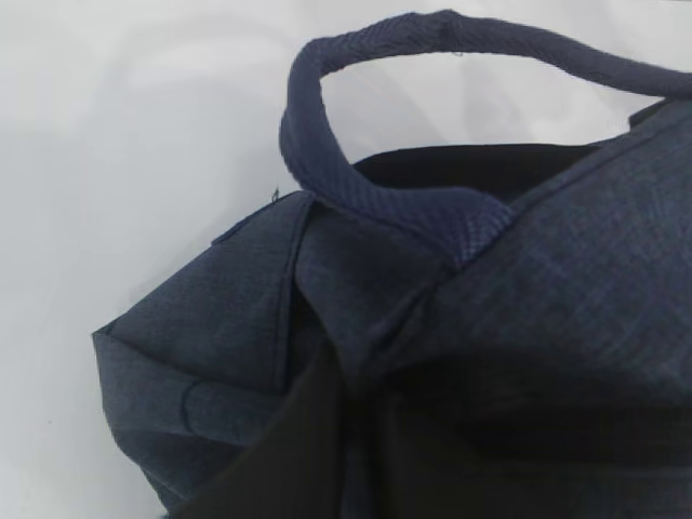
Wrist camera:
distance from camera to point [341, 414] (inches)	3.5
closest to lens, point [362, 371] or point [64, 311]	point [362, 371]
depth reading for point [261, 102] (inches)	13.2
